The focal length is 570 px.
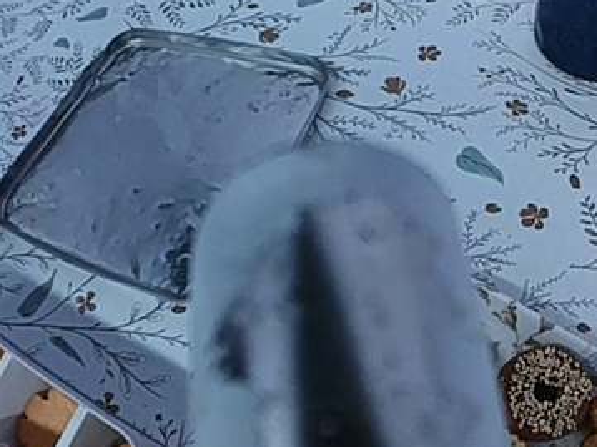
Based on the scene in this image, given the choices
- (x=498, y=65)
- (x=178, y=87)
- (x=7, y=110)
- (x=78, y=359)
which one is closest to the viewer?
(x=78, y=359)

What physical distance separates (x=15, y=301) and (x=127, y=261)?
78mm

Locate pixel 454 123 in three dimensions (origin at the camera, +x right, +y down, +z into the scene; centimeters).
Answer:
(9.5, -6.1, 33.3)

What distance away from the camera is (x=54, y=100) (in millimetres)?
401

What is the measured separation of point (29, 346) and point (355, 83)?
0.259 meters

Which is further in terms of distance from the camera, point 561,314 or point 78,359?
point 78,359

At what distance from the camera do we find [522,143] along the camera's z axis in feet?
1.042

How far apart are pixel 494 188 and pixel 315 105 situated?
0.403ft

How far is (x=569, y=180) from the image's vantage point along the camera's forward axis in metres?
0.299

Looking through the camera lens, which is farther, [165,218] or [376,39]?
[376,39]

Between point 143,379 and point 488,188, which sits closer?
point 143,379

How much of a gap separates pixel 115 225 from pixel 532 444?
255 millimetres

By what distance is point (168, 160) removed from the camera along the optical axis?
346 mm

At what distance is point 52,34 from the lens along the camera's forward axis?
1.480ft

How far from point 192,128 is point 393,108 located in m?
0.128

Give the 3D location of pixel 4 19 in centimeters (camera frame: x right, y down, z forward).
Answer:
(-29.3, -19.6, 48.3)

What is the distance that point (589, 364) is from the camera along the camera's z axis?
23.3 centimetres

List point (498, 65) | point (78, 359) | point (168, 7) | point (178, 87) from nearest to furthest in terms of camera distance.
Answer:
point (78, 359) < point (498, 65) < point (178, 87) < point (168, 7)

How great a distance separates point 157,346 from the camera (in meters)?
0.285

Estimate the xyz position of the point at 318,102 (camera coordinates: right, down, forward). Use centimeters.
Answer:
(1.2, -7.6, 35.1)

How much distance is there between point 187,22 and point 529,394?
1.185 ft

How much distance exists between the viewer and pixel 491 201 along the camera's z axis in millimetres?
300

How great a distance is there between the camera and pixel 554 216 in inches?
11.37
